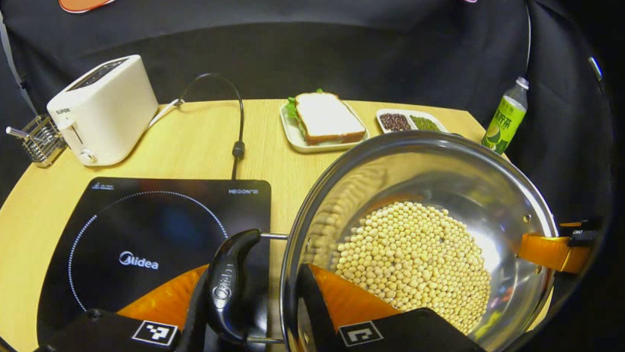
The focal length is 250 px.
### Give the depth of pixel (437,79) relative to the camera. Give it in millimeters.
About 577 millimeters.

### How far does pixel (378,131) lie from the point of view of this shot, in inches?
About 17.4 inches.

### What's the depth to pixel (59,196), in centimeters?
About 24.1 centimeters.

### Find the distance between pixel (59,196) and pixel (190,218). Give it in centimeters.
About 30.7 centimeters.

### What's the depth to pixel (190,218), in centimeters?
About 22.3 centimeters.

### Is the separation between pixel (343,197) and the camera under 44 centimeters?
Yes.

